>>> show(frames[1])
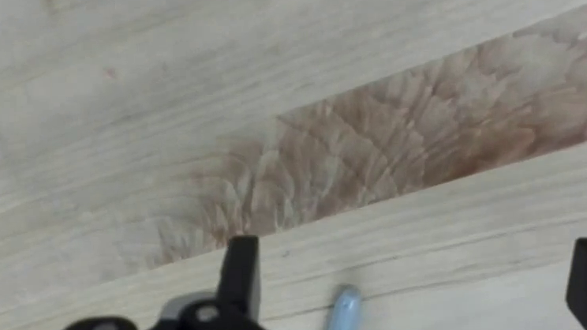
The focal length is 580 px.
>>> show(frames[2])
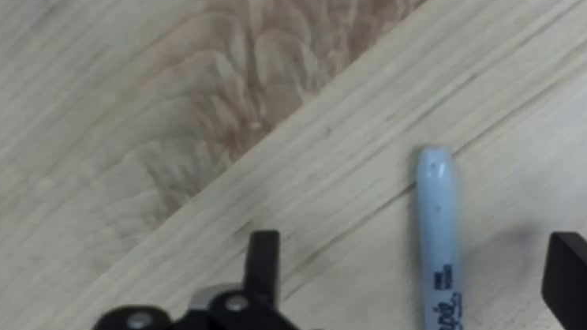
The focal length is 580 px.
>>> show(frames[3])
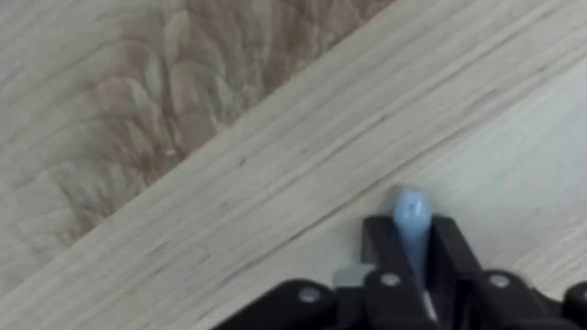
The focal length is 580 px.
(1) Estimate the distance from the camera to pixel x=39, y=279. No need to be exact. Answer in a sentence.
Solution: In camera coordinates, pixel x=39, y=279 has a depth of 173 millimeters.
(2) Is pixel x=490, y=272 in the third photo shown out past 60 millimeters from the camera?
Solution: Yes
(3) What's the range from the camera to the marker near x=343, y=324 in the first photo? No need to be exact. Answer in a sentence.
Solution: The marker near x=343, y=324 in the first photo has a depth from the camera of 221 millimeters.
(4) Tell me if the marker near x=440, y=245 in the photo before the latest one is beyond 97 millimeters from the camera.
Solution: Yes
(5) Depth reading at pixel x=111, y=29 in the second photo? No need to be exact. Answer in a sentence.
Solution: The camera sees pixel x=111, y=29 in the second photo at a depth of 153 millimeters.
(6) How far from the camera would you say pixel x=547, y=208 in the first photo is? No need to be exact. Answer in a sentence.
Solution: Relative to the camera, pixel x=547, y=208 in the first photo sits at a depth of 199 millimeters.
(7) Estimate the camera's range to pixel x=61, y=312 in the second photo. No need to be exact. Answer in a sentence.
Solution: From the lens, pixel x=61, y=312 in the second photo is about 176 millimeters away.
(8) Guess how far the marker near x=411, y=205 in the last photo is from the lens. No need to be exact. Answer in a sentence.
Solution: Judging by eye, the marker near x=411, y=205 in the last photo is 161 millimeters from the camera.
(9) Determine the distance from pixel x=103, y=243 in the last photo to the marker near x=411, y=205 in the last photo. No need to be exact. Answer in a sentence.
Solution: In the real scene, pixel x=103, y=243 in the last photo and the marker near x=411, y=205 in the last photo are separated by 90 millimeters, point to point.
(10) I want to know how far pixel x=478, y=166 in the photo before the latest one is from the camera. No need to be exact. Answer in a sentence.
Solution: Pixel x=478, y=166 in the photo before the latest one lies at roughly 163 millimeters from the camera.
